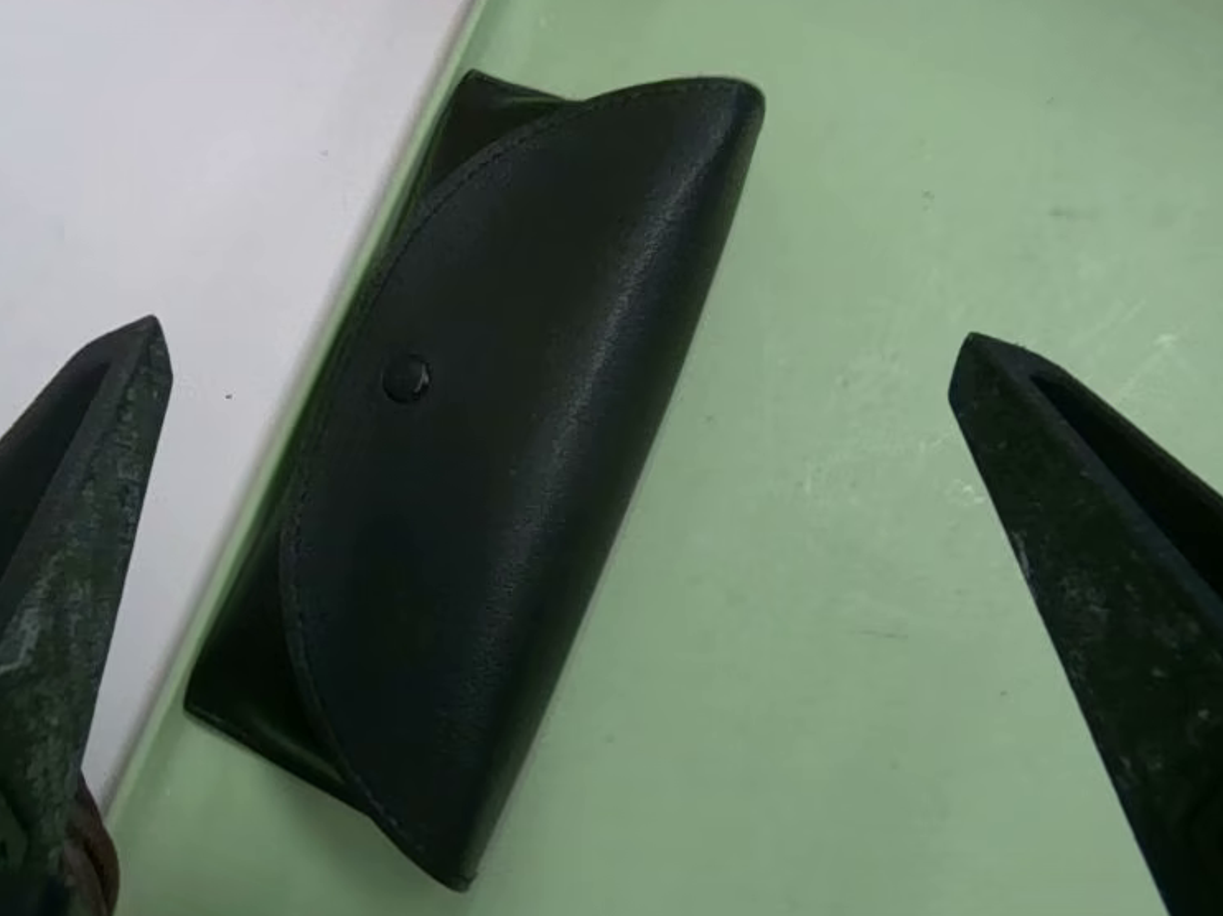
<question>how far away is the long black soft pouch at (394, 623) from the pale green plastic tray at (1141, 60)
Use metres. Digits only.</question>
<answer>0.229</answer>
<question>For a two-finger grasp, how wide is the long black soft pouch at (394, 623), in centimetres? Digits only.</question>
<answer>7.0</answer>
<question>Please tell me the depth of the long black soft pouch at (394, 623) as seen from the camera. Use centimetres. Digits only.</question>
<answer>21.0</answer>
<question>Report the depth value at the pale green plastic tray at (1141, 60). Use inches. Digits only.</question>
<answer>10.3</answer>
